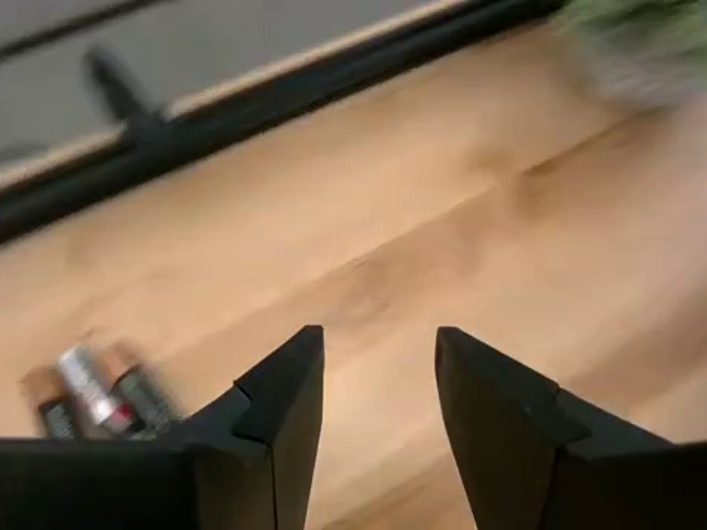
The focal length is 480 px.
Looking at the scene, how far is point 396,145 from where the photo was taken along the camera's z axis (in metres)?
0.28

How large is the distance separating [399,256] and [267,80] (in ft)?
0.42

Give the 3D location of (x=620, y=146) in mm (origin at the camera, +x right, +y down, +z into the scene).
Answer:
(160, -71, 290)

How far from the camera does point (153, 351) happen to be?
0.22 meters

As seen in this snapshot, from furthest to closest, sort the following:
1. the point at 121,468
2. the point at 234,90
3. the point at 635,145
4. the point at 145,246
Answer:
the point at 635,145, the point at 234,90, the point at 145,246, the point at 121,468

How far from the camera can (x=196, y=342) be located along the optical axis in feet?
0.73

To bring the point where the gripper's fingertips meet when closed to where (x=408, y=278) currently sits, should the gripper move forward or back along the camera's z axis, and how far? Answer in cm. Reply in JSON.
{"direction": "forward", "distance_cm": 13.4}

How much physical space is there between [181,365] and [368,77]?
19.7 cm

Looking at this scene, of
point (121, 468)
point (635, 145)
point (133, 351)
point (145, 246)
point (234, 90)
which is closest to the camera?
point (121, 468)

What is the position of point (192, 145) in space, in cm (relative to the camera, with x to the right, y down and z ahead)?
(-8.7, -6.4, 25.4)

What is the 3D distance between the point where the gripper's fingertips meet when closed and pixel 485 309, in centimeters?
14.3

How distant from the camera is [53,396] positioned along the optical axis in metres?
0.20

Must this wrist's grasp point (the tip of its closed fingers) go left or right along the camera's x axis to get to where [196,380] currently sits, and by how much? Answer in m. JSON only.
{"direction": "left", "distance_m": 0.078}

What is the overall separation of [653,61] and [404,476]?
0.783 ft

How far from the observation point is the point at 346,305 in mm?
235

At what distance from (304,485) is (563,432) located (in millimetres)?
44

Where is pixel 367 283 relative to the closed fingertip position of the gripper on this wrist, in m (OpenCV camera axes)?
(0.000, -0.011, 0.131)

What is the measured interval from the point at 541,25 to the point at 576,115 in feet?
0.26

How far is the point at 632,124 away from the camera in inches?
11.73

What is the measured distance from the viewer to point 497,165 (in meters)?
0.28

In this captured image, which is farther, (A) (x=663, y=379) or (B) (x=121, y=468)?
(A) (x=663, y=379)

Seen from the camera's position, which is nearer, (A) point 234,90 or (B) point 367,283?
(B) point 367,283

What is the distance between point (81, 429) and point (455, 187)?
0.712 feet

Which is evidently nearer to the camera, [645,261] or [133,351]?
[133,351]

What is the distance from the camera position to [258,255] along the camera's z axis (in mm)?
243

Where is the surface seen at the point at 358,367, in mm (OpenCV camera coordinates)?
(2, 48, 223)

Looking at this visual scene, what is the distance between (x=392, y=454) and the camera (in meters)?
0.21
